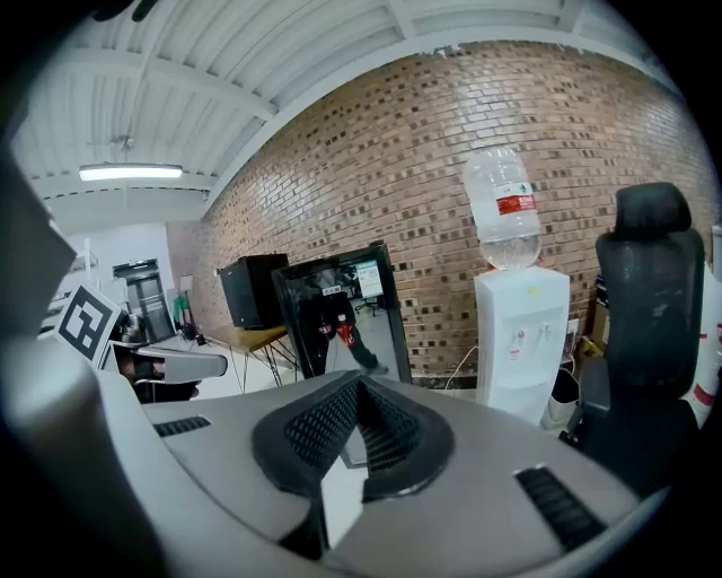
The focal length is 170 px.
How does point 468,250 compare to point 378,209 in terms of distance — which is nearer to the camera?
point 468,250

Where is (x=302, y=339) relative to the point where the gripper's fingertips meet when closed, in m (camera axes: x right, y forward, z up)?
(-0.184, 0.465, -0.152)

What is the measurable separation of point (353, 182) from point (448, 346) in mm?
1271

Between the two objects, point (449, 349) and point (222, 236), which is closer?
point (449, 349)

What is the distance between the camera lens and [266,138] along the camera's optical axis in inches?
51.98

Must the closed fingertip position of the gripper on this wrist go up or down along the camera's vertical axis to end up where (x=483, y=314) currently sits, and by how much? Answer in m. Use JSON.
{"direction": "down", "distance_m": 0.084}

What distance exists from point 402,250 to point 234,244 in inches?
80.93

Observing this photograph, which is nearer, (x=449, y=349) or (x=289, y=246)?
(x=449, y=349)

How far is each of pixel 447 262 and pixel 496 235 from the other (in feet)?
1.416

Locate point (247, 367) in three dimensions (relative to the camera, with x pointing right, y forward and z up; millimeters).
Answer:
(-1498, 1960, -1182)

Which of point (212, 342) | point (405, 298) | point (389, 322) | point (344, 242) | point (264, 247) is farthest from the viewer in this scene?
point (212, 342)

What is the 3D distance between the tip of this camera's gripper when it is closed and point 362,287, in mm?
433

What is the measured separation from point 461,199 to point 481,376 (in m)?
0.948

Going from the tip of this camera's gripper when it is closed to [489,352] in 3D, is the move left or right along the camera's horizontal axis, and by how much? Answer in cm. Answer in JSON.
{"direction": "right", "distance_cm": 52.8}

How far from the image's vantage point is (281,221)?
142.7 centimetres

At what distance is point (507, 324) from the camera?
1.484 ft

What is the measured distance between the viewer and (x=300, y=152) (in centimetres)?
119.7

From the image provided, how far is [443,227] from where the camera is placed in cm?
89.0

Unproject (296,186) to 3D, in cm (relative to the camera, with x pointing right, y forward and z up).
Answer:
(-50.9, 128.2, 79.8)

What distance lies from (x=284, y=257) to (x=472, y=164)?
129.6cm

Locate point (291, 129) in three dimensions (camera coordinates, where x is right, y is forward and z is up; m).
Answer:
(-0.593, 1.187, 1.392)

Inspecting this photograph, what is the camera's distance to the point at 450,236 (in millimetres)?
885

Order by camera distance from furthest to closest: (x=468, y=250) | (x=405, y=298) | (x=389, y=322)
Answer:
1. (x=405, y=298)
2. (x=468, y=250)
3. (x=389, y=322)

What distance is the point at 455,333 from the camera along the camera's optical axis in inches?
38.36

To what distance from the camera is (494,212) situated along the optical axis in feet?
1.546

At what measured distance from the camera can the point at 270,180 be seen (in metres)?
1.404

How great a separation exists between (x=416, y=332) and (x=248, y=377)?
198.8 cm
